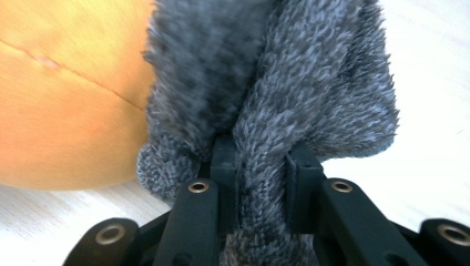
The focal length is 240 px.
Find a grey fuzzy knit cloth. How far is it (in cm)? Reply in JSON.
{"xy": [266, 83], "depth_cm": 7.8}
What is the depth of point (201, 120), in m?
0.086
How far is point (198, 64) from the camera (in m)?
0.077
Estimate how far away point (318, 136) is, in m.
0.097
